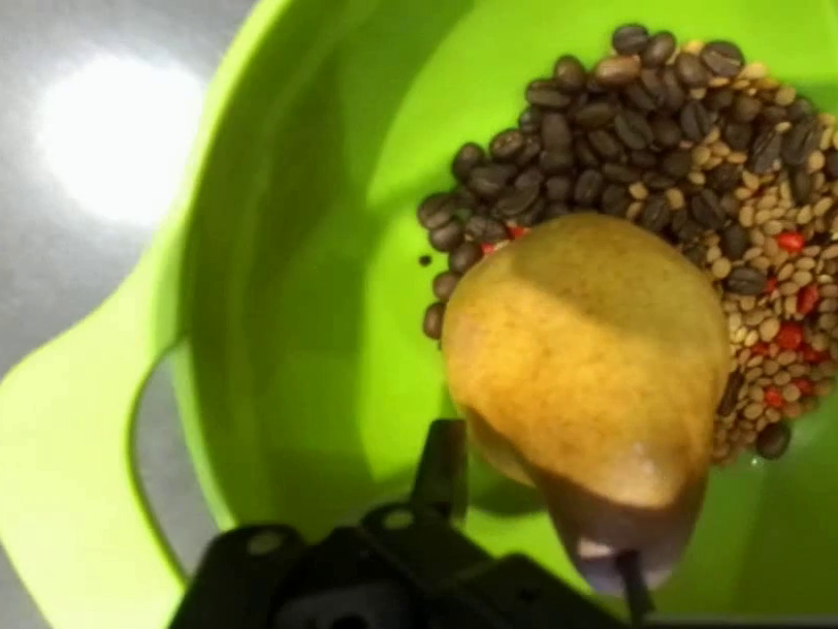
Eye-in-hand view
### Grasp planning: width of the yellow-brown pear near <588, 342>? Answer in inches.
2.4 inches

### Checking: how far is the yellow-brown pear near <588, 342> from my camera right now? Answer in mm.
151 millimetres

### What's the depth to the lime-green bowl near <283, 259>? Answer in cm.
16.6 centimetres

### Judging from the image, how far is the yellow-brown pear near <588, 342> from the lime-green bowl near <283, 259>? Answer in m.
0.070 metres

